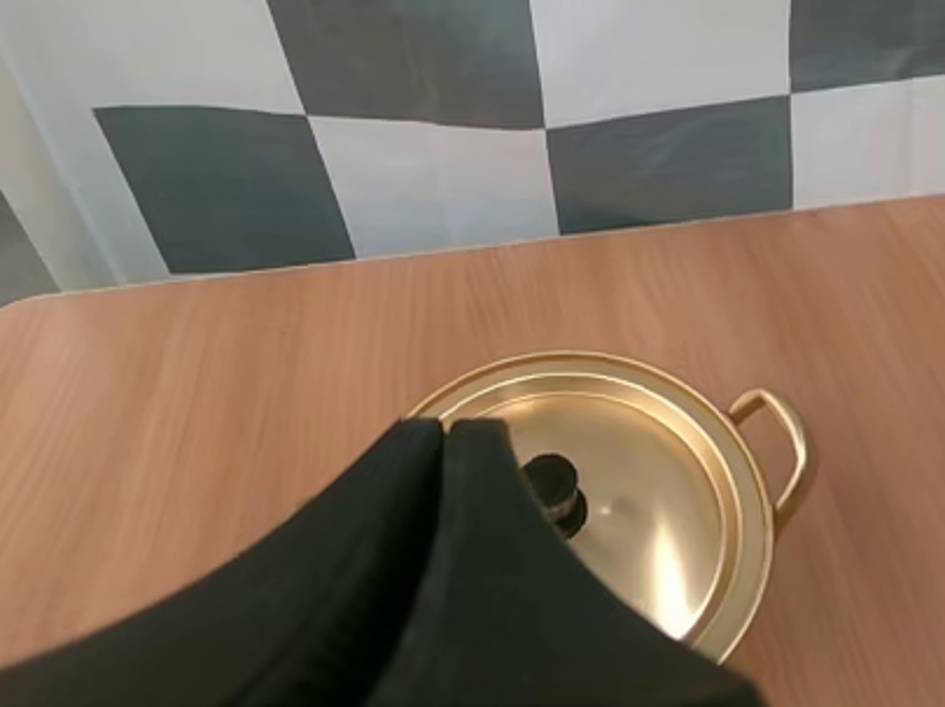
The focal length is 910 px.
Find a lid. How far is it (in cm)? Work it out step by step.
Pixel: (642, 472)
Edges: (507, 361), (761, 584)
Size in the image = sqrt((761 - 507)^2 + (584 - 361)^2) = 338 px
Actual size ≈ 14.9 cm
Distance = focal length * actual size / size in the image = 910 * 14.9 / 338 = 40.1 cm
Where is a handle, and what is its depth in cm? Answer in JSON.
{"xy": [789, 505], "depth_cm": 35.6}
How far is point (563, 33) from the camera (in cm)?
54.2
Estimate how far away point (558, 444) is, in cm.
40.1
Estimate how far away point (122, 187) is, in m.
0.655
